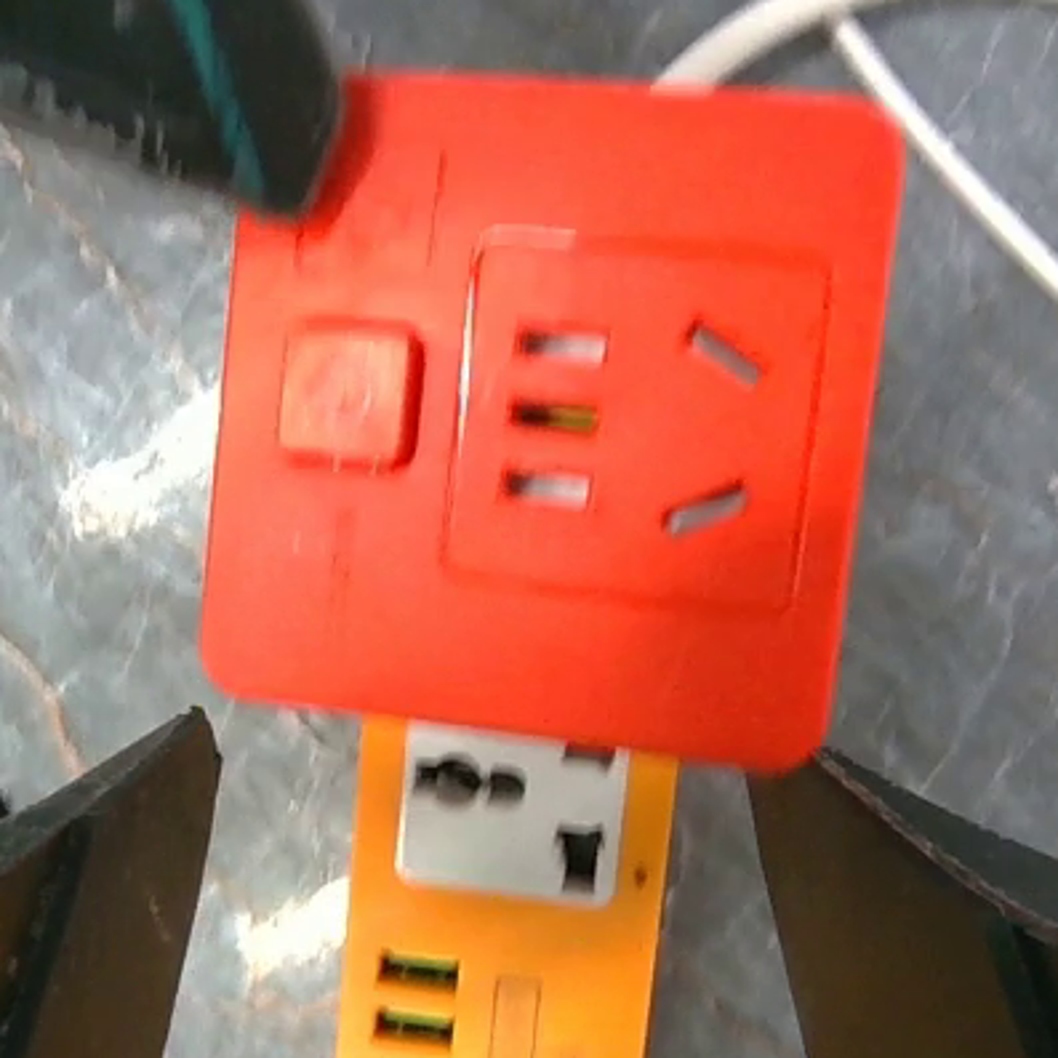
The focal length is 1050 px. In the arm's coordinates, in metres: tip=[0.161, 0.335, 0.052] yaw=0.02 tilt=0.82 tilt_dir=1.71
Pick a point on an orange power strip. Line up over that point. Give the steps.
Orange power strip: pixel (491, 1011)
Going straight down, the gripper lands at: (490, 732)
Gap right in the image ≈ 0.000 m
Gap up in the image ≈ -0.044 m
Image right, in the arm's axes = (cos(yaw), sin(yaw)) = (cos(0.02), sin(0.02)) = (1.000, 0.020)
Image up, in the arm's axes = (-sin(yaw), cos(yaw)) = (-0.020, 1.000)
Move = gap right * image right + gap up * image up = 0.000 * (1.000, 0.020) + (-0.044) * (-0.020, 1.000) = (0.001, -0.044) m
New position = tip + move = (0.161, 0.335) + (0.001, -0.044) = (0.162, 0.291) m
Distance to move = sqrt(0.001^2 + (-0.044)^2) = 0.044 m
Lined up to begin with (within 0.02 m)? 0.044 >= 0.02, so no
